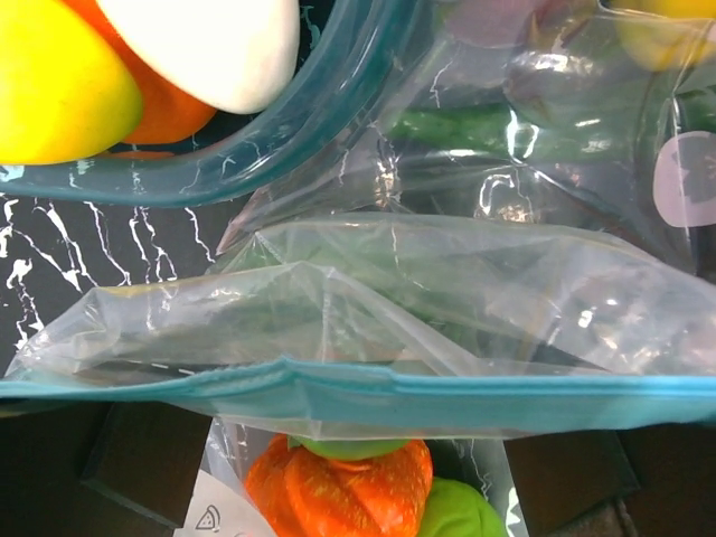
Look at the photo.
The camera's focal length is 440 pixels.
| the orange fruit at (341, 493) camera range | 15.4 centimetres |
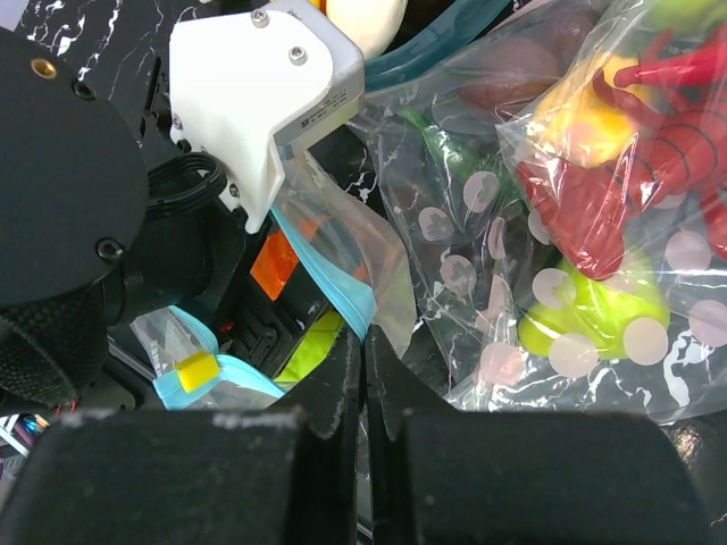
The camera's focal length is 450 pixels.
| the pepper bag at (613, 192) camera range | 23.6 centimetres |
